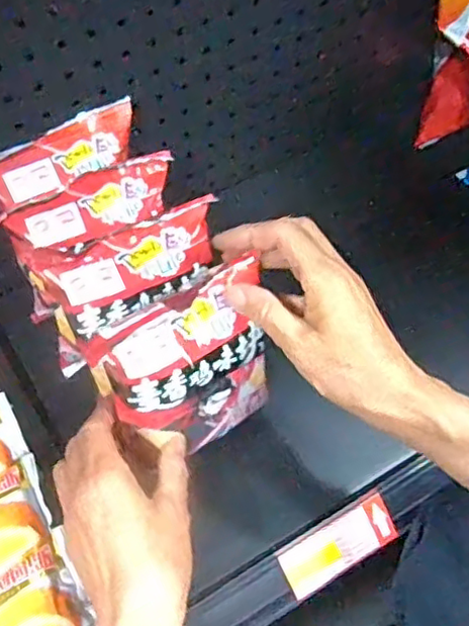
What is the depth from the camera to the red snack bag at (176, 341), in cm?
42.7
